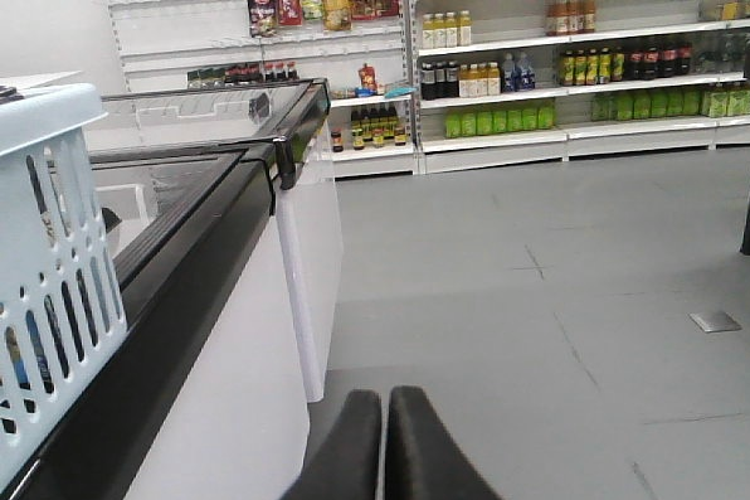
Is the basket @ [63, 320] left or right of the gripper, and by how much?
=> Around 6.4 inches to the left.
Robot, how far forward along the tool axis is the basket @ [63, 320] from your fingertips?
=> 7.5 inches or so.
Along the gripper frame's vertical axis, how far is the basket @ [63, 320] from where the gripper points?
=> Move 2.7 inches down.
